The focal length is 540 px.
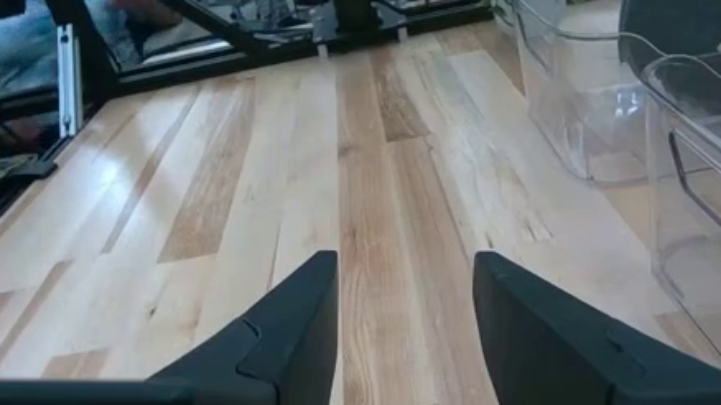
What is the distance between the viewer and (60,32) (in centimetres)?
67.7

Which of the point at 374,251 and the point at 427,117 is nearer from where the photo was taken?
the point at 374,251

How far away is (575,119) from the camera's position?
359 mm

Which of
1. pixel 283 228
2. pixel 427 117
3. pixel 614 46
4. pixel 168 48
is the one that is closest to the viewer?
pixel 614 46

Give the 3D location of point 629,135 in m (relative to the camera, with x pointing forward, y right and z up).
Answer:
(0.396, 0.201, 0.050)

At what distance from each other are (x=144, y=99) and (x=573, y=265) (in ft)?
1.965

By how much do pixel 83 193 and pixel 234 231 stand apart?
20.0 centimetres

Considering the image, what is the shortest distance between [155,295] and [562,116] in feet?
0.998

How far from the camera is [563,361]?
2.76 inches

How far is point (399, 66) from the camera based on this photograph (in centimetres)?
62.0

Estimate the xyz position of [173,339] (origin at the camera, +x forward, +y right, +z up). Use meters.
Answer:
(0.315, -0.109, -0.080)

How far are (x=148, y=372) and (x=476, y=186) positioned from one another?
243 millimetres

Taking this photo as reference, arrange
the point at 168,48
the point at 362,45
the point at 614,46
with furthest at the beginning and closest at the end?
the point at 168,48, the point at 362,45, the point at 614,46

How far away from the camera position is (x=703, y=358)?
24.1 centimetres

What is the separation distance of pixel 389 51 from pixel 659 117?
0.476 meters

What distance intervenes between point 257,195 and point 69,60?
1.339ft

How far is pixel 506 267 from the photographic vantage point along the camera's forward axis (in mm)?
96

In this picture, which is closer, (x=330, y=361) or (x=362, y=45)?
(x=330, y=361)

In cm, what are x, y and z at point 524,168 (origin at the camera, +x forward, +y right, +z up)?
(39.2, 12.0, 2.5)

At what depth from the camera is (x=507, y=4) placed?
0.574 meters

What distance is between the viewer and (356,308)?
0.309 meters

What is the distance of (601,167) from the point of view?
375 millimetres

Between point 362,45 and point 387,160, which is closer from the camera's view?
point 387,160
